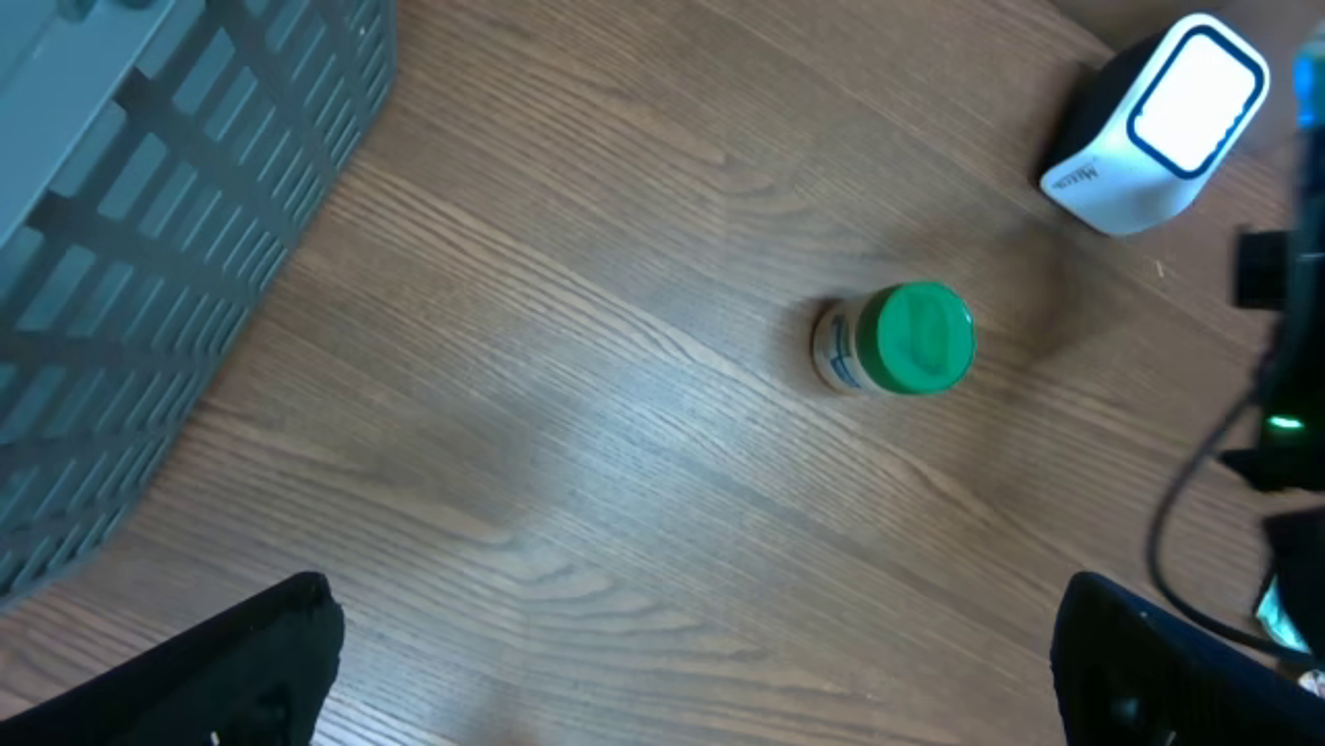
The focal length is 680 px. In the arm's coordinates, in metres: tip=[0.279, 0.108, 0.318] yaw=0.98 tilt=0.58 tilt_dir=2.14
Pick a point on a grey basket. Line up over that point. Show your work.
Grey basket: pixel (191, 106)
Where the gripper would land: (527, 465)
Error right in the image ~ -0.110 m
Error up in the image ~ 0.117 m
Image right, in the arm's axes = (cos(yaw), sin(yaw)) = (cos(0.98), sin(0.98)) = (0.557, 0.830)
Image up, in the arm's axes = (-sin(yaw), cos(yaw)) = (-0.830, 0.557)
Move = error right * image right + error up * image up = -0.110 * (0.557, 0.830) + 0.117 * (-0.830, 0.557) = (-0.158, -0.026) m
Goal = tip + move = (0.279, 0.108) + (-0.158, -0.026) = (0.121, 0.082) m
Length of the move = sqrt((-0.158)**2 + (-0.026)**2) = 0.160 m
Lined up before moving (within 0.02 m)? 0.160 >= 0.02, so no
